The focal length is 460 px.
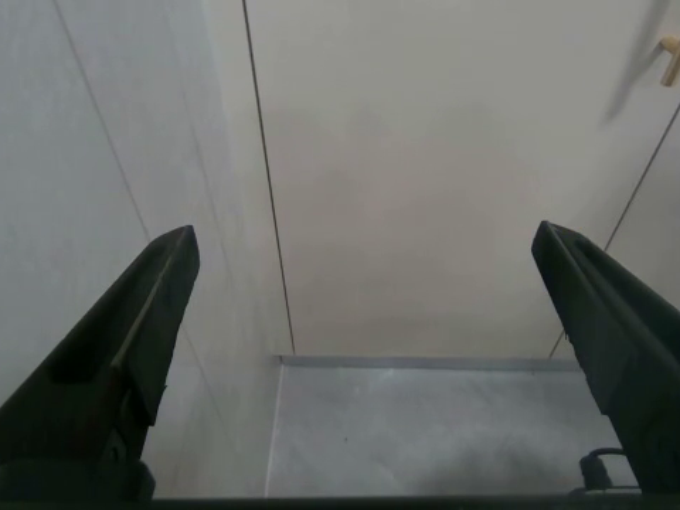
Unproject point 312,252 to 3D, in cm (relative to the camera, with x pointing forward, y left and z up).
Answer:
(62.4, 3.7, 0.3)

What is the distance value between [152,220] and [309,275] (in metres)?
0.38

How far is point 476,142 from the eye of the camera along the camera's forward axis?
1.619 ft

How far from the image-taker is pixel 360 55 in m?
0.44

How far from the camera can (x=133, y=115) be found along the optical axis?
265 millimetres

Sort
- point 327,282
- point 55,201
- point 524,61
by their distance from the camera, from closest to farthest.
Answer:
1. point 55,201
2. point 524,61
3. point 327,282

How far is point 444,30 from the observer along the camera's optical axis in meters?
0.42

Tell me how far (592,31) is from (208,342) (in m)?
0.44

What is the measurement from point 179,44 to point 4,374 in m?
0.28

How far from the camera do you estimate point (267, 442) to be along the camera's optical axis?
2.194 ft

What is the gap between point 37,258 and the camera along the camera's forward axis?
0.18 meters

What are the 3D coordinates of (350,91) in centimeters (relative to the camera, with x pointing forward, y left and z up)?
(46.7, -1.1, 16.4)

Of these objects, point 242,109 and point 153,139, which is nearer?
point 153,139

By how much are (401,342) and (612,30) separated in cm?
49.3

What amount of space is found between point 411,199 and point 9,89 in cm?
43.6

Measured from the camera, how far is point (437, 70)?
44.4 cm

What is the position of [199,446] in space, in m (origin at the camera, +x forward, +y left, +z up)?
(0.371, 0.115, -0.156)

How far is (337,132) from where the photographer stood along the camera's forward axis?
0.50m

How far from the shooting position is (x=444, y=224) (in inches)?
22.63

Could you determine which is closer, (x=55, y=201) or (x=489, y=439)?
(x=55, y=201)

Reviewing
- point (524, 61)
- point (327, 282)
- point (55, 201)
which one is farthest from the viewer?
point (327, 282)

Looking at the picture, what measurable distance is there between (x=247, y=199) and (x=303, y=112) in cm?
13.5

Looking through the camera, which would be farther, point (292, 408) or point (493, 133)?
point (292, 408)
